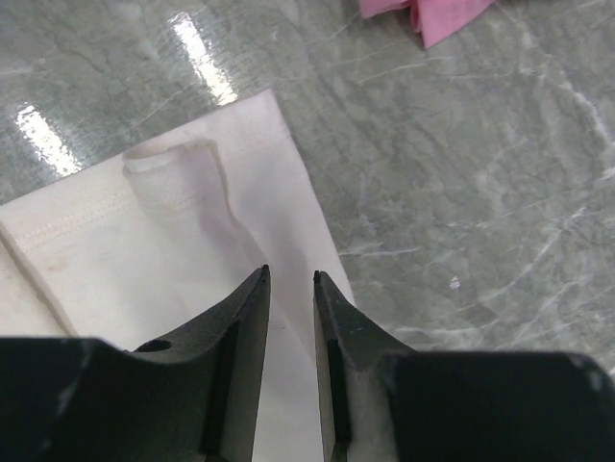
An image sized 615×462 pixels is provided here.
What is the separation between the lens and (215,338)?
80 millimetres

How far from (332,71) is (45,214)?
0.457 feet

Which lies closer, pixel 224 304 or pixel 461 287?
pixel 224 304

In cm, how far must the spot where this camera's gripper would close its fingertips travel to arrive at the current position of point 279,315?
5.2

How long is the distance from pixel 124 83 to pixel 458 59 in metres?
0.15

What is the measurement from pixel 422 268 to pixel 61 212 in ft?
0.58

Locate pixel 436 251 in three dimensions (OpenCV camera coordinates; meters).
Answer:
(0.072, 0.010, 0.207)

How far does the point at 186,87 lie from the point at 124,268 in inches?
3.34

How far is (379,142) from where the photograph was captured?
0.604ft

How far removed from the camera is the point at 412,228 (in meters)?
0.20

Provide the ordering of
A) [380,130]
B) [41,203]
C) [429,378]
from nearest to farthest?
[429,378]
[41,203]
[380,130]

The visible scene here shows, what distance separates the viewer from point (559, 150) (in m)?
0.21

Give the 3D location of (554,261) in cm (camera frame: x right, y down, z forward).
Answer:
(15.3, 1.7, 22.8)

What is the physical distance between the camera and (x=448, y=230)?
20.5 cm

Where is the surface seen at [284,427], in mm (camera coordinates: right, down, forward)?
(-12, 111, 213)

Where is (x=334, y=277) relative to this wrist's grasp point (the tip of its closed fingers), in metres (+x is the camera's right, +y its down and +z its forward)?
(0.021, 0.005, 0.044)

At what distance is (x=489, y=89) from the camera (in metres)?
0.19

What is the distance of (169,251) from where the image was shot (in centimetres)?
17.3

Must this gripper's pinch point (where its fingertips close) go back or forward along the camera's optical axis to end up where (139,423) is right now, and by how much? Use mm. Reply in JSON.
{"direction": "back", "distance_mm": 102}

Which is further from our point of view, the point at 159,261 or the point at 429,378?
the point at 159,261

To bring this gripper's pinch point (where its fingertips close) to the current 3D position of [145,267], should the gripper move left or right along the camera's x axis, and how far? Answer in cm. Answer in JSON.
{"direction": "left", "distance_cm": 6.8}

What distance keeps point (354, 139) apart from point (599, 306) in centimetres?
20.6

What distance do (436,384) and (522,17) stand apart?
0.713 ft

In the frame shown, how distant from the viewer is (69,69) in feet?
0.48

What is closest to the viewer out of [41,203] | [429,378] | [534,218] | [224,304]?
[429,378]

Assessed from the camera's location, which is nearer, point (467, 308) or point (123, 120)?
point (123, 120)

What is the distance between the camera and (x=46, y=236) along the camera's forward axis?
0.16 meters
